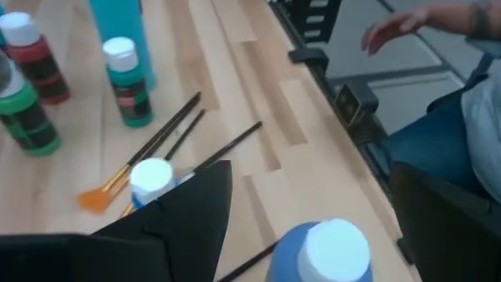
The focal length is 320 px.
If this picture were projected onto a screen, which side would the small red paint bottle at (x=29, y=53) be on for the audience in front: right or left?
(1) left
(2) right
1

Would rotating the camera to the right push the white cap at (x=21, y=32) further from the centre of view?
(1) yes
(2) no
1

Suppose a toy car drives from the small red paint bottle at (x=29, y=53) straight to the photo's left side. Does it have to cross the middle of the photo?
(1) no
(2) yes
1

